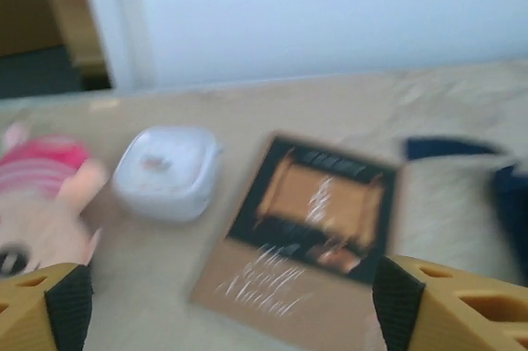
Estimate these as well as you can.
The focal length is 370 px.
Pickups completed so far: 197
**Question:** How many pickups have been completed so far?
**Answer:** 197 pickups

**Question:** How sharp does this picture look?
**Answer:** Quite blurry

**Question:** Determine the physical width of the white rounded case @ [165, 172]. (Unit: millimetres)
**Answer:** about 94mm

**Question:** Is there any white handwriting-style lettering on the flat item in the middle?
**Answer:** Yes, white script-like lettering runs across it.

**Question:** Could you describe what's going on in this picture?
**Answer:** A blurry view looks over a pale surface holding a pink and cream toy-like figure, a small white rounded case and a flat brown and black item with white script on it. Something dark blue sits at the right edge. Two yellowish gripper fingers with dark pads reach in from the lower corners.

